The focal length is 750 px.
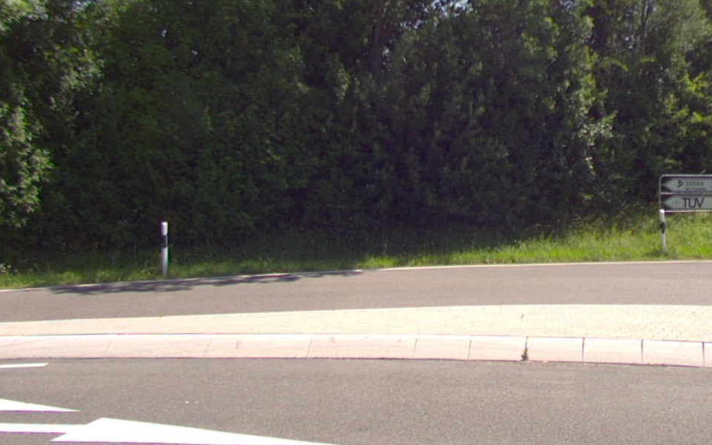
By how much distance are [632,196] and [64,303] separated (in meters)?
14.0

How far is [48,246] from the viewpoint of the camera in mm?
17233

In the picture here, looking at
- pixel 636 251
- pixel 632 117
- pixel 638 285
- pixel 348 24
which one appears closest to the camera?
pixel 638 285

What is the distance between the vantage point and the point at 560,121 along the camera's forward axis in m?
19.7

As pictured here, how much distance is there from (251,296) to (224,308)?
3.68ft

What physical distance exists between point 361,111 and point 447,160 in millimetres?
2379

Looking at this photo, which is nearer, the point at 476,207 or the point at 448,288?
the point at 448,288

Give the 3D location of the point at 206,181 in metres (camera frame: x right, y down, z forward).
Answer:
(-3.36, -0.92, 17.56)

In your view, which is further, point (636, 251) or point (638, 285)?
point (636, 251)

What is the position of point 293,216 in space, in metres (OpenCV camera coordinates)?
(-1.51, -0.15, 18.96)

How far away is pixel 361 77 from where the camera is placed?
60.1 feet

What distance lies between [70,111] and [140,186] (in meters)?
2.26

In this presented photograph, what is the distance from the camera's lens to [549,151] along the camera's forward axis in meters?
18.9

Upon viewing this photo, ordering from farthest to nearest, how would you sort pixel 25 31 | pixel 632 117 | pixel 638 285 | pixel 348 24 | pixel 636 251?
1. pixel 632 117
2. pixel 348 24
3. pixel 25 31
4. pixel 636 251
5. pixel 638 285

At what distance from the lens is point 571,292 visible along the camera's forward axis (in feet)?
36.3

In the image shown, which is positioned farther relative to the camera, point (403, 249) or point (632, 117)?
point (632, 117)

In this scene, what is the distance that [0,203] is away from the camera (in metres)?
16.5

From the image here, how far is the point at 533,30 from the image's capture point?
1768 centimetres

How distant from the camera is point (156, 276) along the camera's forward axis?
49.4 ft

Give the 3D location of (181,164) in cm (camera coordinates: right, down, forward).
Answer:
(-391, -130, 1761)

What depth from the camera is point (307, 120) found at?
1829 cm

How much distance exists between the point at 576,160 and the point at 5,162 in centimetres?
1300

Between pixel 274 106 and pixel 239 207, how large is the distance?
2.48m
